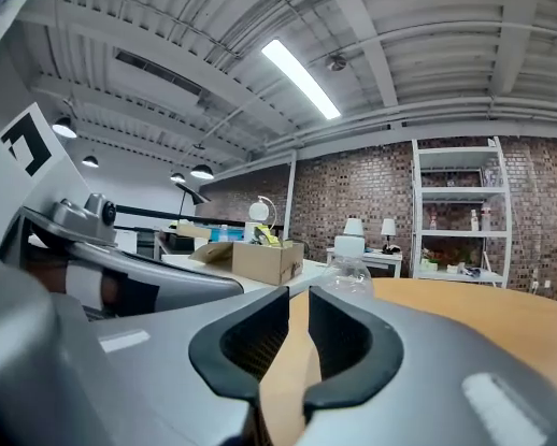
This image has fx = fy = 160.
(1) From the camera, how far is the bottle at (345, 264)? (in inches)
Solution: 6.0 in
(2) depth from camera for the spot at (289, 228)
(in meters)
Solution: 3.139 m
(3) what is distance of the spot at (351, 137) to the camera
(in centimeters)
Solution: 235.7 cm
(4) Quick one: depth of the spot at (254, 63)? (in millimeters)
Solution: 1528 mm
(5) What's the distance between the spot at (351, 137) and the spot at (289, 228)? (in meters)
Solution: 2.012 m
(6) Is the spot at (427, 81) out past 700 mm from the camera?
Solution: yes
